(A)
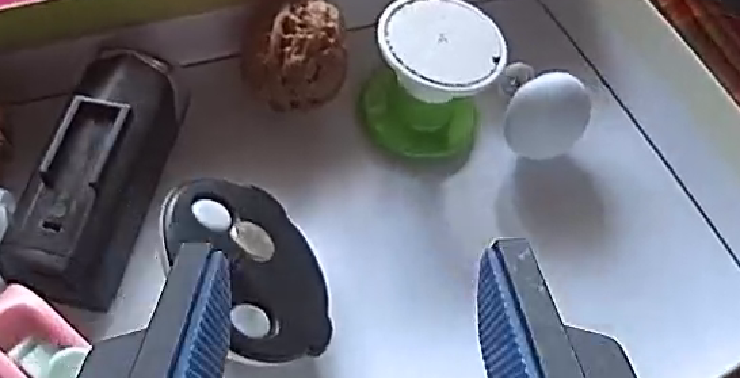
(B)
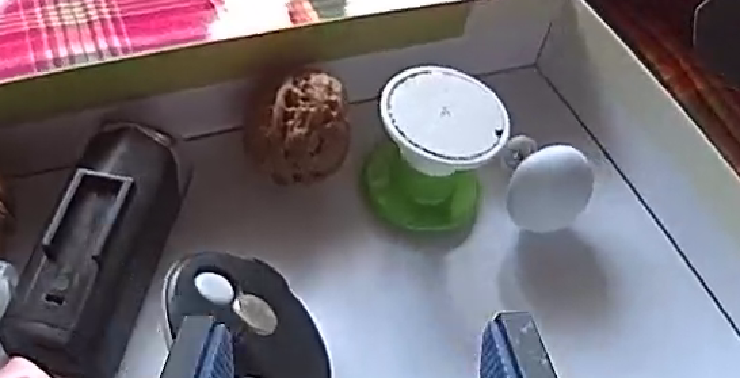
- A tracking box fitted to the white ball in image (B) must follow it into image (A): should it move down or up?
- up
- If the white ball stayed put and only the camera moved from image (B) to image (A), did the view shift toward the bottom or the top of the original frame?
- the bottom
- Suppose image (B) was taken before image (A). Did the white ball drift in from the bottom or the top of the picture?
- the bottom
